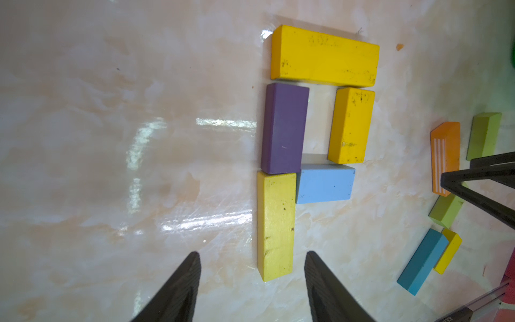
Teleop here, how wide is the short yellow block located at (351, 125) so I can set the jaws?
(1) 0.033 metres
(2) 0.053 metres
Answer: 1
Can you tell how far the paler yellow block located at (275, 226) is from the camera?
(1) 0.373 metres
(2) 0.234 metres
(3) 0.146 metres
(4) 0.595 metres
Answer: 3
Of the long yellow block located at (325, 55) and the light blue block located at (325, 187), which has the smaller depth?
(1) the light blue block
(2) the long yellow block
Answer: 2
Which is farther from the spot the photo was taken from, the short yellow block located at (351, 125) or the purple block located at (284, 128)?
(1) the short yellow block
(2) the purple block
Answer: 1
